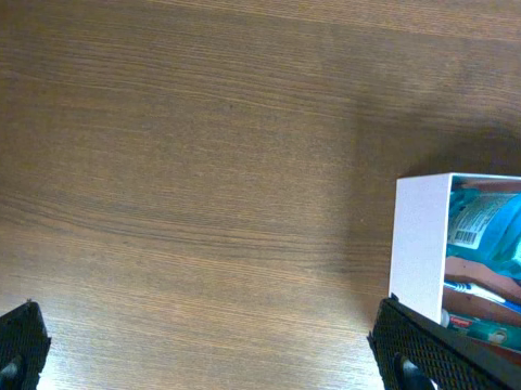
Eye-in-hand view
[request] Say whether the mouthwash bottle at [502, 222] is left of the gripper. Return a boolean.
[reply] false
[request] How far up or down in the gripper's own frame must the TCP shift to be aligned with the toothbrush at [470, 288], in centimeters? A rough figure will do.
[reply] down: 18 cm
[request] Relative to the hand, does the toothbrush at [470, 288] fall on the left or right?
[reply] right
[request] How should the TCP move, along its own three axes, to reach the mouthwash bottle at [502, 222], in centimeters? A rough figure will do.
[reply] right: 23 cm / down: 7 cm / forward: 17 cm
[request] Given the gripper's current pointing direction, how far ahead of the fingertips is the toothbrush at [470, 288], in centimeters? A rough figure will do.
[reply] 22 cm
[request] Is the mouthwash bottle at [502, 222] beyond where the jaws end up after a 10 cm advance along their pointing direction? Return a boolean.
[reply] true
